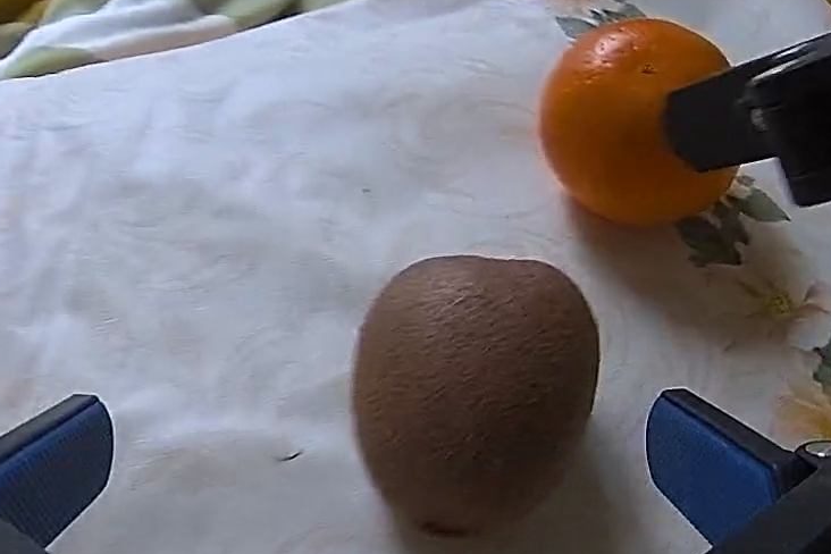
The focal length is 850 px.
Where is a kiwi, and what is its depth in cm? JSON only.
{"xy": [472, 386], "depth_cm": 16.0}
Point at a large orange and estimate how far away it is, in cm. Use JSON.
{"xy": [605, 94], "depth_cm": 20.9}
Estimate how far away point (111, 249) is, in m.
0.228
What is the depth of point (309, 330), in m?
0.209
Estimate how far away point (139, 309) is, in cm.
21.4
